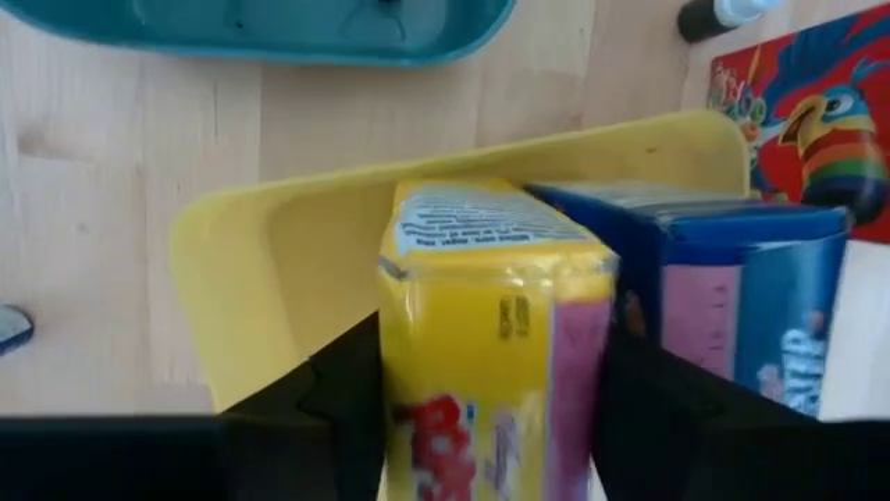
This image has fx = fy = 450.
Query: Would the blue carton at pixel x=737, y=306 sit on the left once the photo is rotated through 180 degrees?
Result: yes
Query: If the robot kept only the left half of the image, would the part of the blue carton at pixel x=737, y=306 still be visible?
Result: no
